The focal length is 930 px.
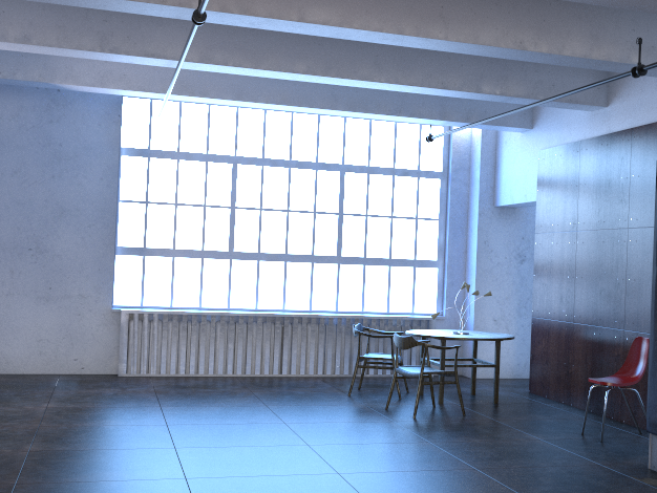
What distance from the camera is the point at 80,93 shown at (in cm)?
1248

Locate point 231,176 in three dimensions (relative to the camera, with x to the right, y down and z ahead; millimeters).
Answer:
(-1324, -961, 13015)

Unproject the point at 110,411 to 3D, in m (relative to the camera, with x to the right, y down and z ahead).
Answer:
(-2.15, 1.64, 9.49)

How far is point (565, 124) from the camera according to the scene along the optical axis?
11272 mm

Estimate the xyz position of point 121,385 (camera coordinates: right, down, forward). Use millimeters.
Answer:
(-2469, 1671, 11454)

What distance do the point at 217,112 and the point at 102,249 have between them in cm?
240

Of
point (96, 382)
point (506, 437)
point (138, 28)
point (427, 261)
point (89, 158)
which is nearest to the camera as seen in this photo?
point (506, 437)

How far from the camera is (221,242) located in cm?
1297

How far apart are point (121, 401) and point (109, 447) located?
2.53 metres

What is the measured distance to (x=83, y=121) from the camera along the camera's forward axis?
40.9 feet

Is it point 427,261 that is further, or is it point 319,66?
point 427,261

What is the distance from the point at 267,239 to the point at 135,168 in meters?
1.99

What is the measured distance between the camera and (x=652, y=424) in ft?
23.7

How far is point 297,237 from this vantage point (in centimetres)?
1321

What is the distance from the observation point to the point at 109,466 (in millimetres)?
7016

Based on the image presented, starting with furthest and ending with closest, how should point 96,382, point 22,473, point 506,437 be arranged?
point 96,382 > point 506,437 > point 22,473

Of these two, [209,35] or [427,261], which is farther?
[427,261]

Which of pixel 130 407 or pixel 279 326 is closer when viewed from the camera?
pixel 130 407

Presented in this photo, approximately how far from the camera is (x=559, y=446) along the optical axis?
8176 mm

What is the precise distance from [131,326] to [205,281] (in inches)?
45.9

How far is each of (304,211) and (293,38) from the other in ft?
13.4

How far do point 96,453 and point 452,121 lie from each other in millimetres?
6491

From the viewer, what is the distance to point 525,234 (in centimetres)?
1345
